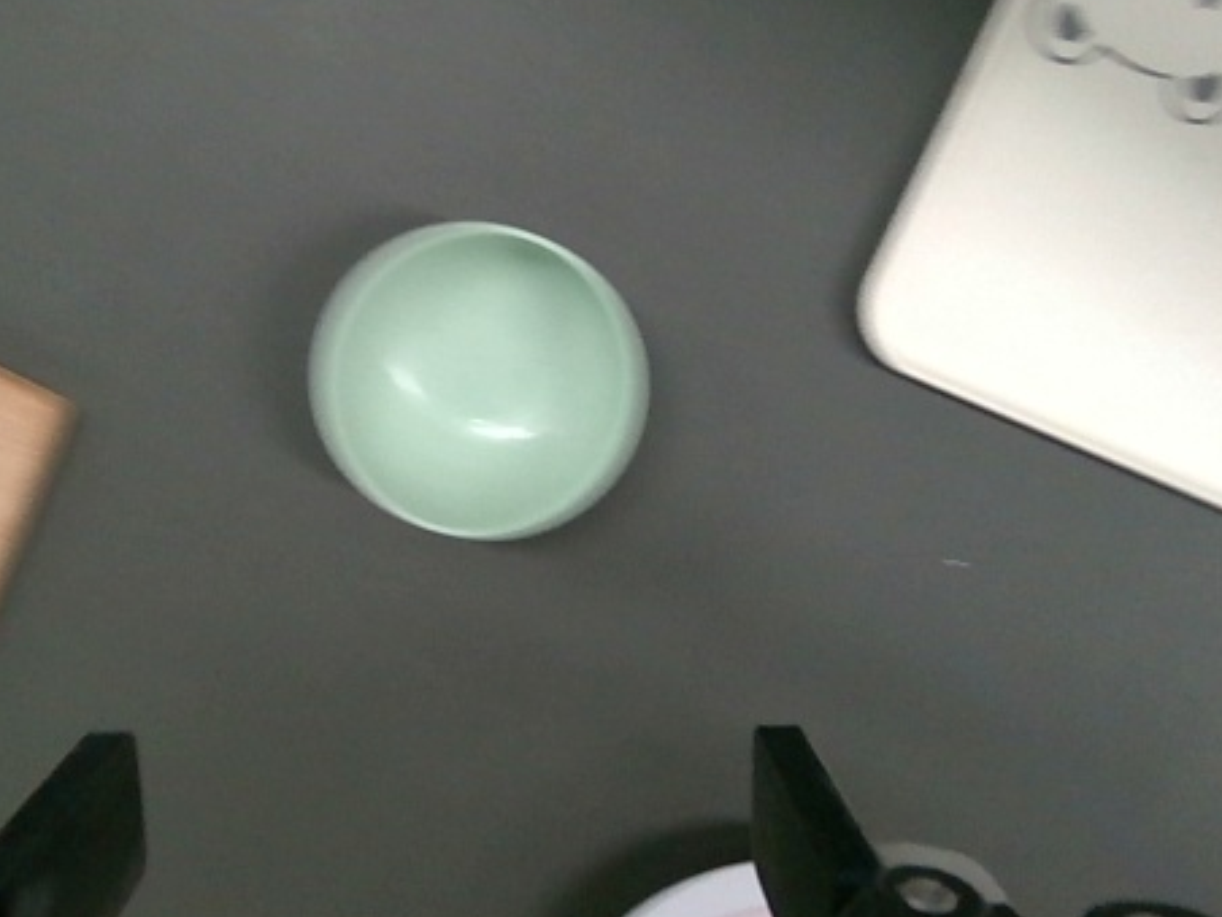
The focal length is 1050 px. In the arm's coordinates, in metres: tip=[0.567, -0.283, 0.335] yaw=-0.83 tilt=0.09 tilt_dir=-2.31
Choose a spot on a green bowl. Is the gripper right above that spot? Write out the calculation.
Green bowl: at (474, 355)
Where the gripper would land: (488, 407)
Offset right in the image ≈ -0.006 m
Offset up in the image ≈ 0.025 m
Image right, in the arm's axes = (cos(yaw), sin(yaw)) = (cos(-0.83), sin(-0.83)) = (0.675, -0.738)
Image up, in the arm's axes = (-sin(yaw), cos(yaw)) = (0.738, 0.675)
Move = offset right × image right + offset up × image up = -0.006 × (0.675, -0.738) + 0.025 × (0.738, 0.675) = (0.014, 0.021) m
Target = tip + move = (0.567, -0.283) + (0.014, 0.021) = (0.581, -0.262) m
Length of the move = √(0.014² + 0.021²) = 0.025 m
Lined up (within 0.02 m)? 0.025 ≥ 0.02, so no
